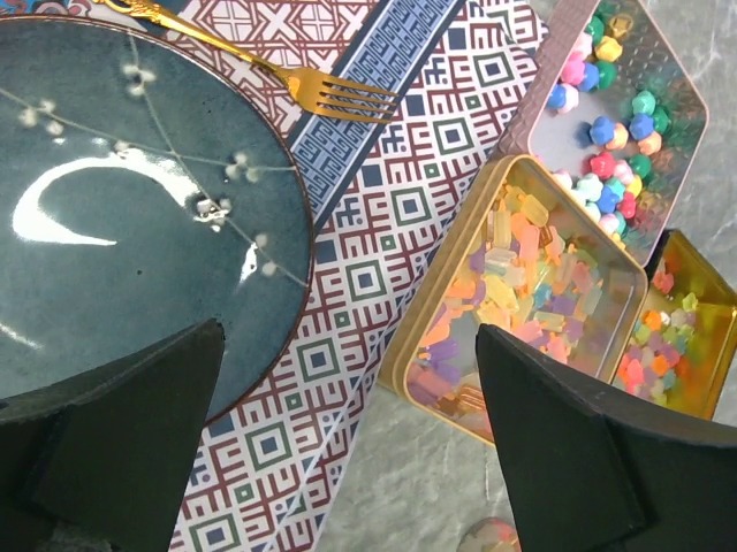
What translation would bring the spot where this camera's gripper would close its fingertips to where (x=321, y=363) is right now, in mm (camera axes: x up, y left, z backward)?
(-39, 24, -151)

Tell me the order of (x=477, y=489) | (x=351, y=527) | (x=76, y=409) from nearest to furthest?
(x=76, y=409), (x=351, y=527), (x=477, y=489)

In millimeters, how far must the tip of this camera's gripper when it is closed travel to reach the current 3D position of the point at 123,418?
74

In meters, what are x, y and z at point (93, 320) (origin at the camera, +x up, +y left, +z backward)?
(-0.021, 0.141, -0.231)

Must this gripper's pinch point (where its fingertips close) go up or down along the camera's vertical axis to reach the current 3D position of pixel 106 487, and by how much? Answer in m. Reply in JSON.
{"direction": "down", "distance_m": 0.022}

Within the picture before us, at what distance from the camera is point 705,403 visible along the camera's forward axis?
444mm

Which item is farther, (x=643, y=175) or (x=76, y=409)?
(x=643, y=175)

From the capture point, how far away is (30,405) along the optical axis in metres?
0.077

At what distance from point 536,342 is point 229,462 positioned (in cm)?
25.4

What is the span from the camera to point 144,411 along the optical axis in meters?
0.098

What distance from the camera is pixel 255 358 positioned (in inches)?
10.09

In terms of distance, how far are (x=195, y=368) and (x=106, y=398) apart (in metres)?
0.042

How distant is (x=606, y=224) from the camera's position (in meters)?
0.390

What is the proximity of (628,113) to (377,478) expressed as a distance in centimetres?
39.5

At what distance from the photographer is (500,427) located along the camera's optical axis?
0.122 m

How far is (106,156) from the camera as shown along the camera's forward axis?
0.228m

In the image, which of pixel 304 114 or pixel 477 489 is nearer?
pixel 304 114

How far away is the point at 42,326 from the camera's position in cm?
22.0

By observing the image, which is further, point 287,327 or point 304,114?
point 304,114

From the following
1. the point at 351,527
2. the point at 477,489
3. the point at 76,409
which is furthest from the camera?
the point at 477,489

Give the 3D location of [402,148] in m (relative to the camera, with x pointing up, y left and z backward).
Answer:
(0.091, -0.025, -0.315)

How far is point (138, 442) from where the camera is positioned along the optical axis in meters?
0.096

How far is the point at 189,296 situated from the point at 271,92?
13.1cm

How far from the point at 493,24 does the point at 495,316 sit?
0.222 meters

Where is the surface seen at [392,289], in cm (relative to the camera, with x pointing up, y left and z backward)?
(-0.7, -1.7, -31.4)

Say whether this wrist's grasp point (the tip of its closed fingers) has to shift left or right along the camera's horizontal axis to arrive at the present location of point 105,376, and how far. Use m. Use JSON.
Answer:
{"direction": "left", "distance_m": 0.049}

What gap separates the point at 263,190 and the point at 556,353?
28.1cm
